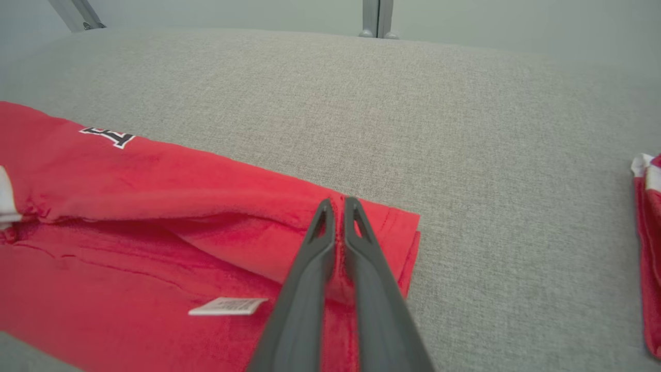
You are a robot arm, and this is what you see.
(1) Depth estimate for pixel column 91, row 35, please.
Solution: Pixel column 91, row 35 sits about 43.6 centimeters away.
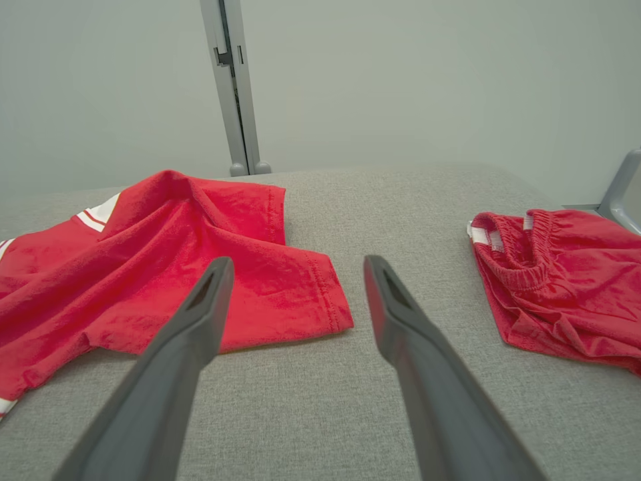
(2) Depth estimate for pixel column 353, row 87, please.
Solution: Pixel column 353, row 87 sits about 75.7 centimeters away.
